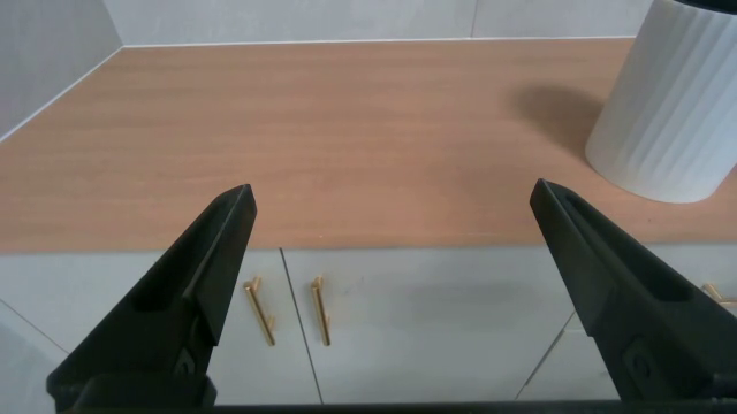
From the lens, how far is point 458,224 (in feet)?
1.37

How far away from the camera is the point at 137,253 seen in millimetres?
424

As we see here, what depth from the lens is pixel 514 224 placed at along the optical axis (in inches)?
16.41

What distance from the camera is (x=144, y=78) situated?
707 mm

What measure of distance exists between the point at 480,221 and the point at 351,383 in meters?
0.51

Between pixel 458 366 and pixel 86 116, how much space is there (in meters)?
0.77

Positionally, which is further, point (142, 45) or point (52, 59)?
point (142, 45)

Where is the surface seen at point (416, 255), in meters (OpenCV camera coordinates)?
(0.057, 0.049, 0.437)

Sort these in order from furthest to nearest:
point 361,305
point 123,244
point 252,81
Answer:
1. point 252,81
2. point 361,305
3. point 123,244

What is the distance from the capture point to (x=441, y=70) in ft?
2.40

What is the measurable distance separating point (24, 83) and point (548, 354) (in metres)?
0.99

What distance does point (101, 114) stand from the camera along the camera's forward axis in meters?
0.61

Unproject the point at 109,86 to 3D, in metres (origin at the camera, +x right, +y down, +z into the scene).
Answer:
(-0.473, -0.235, 0.683)

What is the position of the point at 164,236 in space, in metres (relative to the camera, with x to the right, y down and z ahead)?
(-0.222, 0.024, 0.408)

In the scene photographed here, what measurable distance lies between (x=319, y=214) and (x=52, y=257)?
320mm

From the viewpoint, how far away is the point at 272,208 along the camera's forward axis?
0.43m

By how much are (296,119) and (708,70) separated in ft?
1.62

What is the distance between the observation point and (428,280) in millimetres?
478

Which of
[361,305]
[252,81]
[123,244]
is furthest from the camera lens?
[252,81]

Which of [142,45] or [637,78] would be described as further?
[142,45]

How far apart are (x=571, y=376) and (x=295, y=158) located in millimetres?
699

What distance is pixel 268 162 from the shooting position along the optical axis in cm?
50.2
